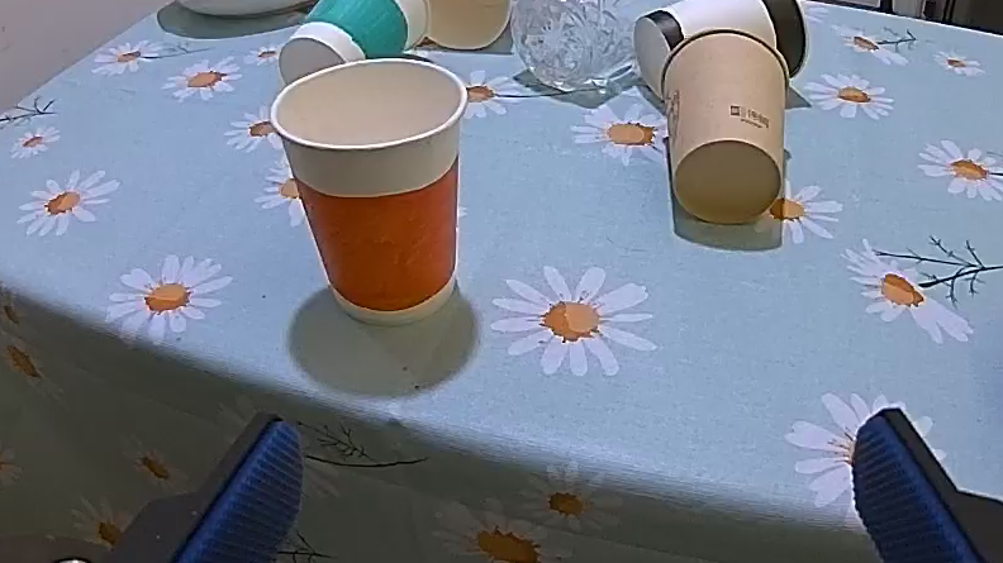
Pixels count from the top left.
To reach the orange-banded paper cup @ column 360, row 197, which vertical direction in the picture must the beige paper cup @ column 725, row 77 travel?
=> down
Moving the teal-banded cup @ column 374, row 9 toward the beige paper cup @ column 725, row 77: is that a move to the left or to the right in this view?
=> right
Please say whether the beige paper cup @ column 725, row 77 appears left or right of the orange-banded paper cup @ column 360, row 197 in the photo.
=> right
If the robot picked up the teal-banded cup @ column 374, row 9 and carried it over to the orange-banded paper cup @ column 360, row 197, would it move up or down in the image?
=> down
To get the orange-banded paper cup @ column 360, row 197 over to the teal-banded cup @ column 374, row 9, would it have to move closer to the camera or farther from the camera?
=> farther
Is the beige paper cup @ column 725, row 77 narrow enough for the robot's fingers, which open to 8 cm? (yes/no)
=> yes
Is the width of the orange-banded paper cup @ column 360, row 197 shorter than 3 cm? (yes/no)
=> no
